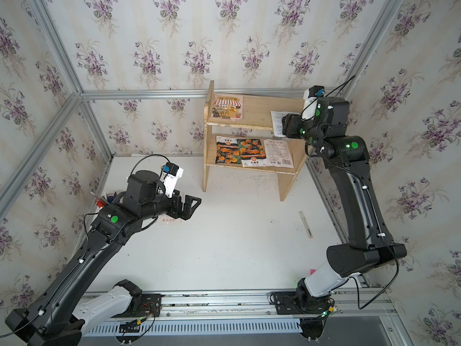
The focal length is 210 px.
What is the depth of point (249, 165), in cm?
89.4
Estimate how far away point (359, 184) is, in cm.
43.9
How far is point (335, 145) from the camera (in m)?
0.456
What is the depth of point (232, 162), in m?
0.903
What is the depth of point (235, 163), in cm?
89.5
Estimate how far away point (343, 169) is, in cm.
42.2
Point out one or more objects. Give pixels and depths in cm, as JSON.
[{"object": "dark marigold seed bag", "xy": [228, 150], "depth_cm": 94.2}, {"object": "orange marigold seed bag", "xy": [252, 152], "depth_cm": 94.6}, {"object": "white printed seed bag", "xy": [278, 154], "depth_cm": 93.1}]
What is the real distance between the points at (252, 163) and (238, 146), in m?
0.116
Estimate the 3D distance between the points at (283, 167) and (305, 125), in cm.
33.2
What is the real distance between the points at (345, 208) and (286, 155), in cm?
49.6
